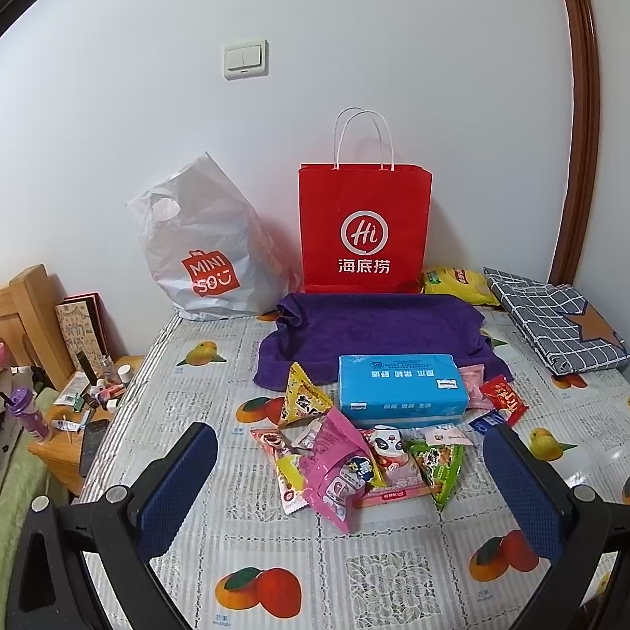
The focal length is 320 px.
1. Is the breadth of the blue tissue pack smaller than 6 centimeters?
no
2. How far off is the green packet from whoever took this picture?
29.5 centimeters
3. Out of the purple towel seen at <323, 326> and the blue tissue pack, which one is the farther away?
the purple towel
4. How much distance separates the camera from the white Miniso plastic bag seen at <210, 251>?
48.9 centimeters
